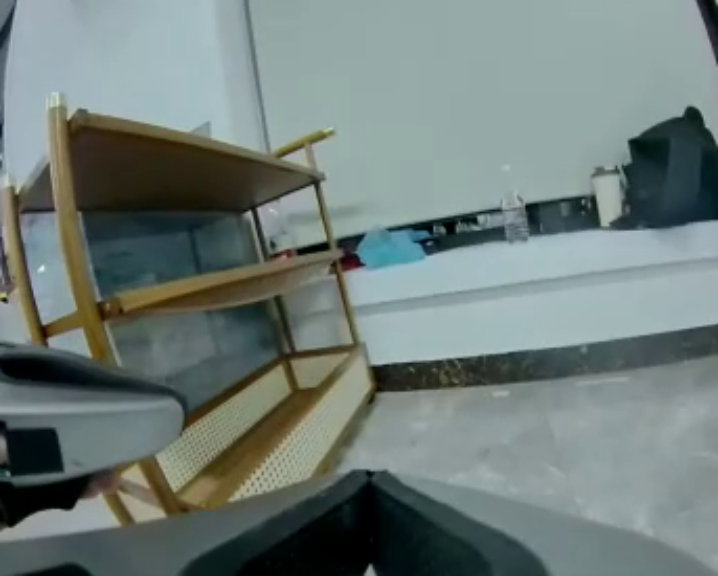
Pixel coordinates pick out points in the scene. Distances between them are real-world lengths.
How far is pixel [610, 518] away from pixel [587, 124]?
Approx. 104.4 cm.
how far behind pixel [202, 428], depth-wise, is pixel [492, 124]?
Approx. 24.3 cm.
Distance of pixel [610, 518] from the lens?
Approx. 32.8 cm.
